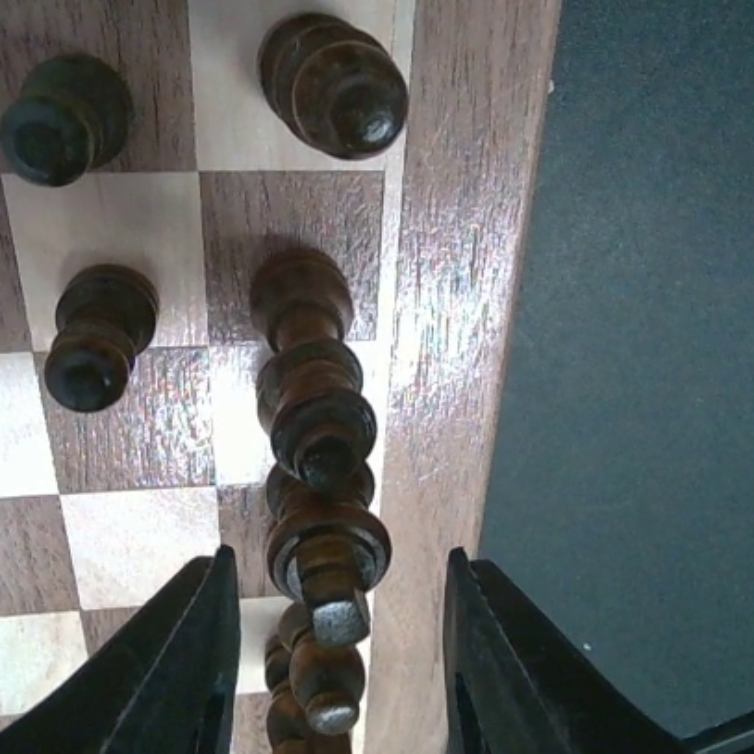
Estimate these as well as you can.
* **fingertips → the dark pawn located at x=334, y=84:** 6 centimetres
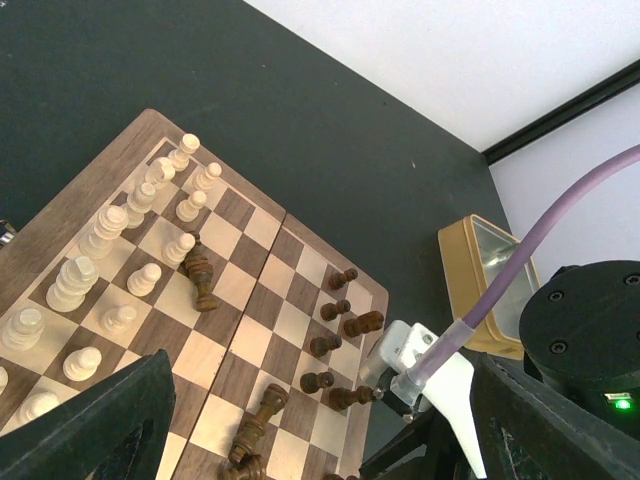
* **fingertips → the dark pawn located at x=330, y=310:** 24 centimetres
